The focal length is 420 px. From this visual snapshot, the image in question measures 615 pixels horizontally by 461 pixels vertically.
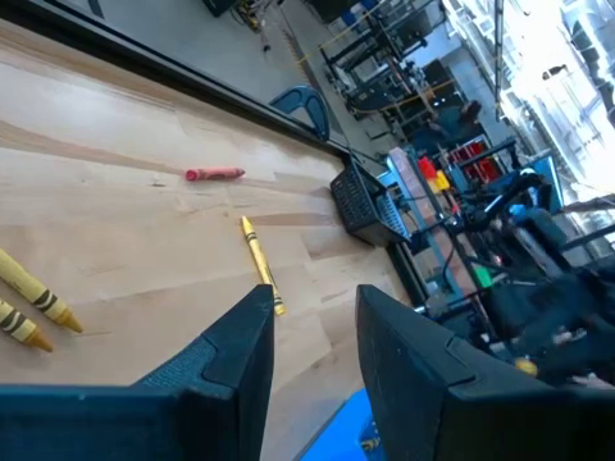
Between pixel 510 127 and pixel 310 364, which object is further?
pixel 510 127

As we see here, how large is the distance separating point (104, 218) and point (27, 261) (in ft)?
0.190

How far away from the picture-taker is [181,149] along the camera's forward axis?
345 millimetres

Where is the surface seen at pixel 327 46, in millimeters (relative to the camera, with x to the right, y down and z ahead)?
(243, -2307, 5238)

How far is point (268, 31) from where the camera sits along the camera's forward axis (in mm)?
4655

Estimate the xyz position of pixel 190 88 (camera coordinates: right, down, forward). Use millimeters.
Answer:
(-114, -138, 398)

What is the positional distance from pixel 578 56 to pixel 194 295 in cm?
493.1

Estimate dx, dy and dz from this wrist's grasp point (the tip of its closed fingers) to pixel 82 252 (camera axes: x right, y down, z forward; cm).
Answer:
(-12.4, -0.8, 10.6)

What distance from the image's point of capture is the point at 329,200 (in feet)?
2.059

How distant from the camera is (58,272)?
19.8cm

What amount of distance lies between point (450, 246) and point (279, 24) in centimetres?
425.1

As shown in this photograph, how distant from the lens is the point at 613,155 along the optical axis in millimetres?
4046

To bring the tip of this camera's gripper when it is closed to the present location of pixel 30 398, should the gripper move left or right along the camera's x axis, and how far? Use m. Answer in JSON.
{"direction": "left", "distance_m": 0.026}

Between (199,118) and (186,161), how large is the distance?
0.074m

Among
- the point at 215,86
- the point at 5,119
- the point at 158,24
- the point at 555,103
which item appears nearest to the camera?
the point at 5,119

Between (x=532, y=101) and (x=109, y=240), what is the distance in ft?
15.987

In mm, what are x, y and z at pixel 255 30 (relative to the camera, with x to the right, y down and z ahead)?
(-543, -2084, 4291)

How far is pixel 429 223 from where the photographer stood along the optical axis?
73.07 inches

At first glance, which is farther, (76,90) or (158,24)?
(158,24)

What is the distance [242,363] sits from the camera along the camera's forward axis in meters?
0.064

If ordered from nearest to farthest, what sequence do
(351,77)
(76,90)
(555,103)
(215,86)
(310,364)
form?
(76,90)
(310,364)
(215,86)
(555,103)
(351,77)

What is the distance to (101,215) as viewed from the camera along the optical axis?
0.238 meters

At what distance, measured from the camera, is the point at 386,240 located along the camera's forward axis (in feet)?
2.270

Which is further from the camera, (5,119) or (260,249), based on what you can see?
(260,249)

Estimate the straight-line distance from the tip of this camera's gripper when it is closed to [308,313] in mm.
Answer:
299

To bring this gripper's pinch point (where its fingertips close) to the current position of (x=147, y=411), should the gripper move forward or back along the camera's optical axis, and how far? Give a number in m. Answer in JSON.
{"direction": "back", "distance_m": 0.077}

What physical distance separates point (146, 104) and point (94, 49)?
53 mm
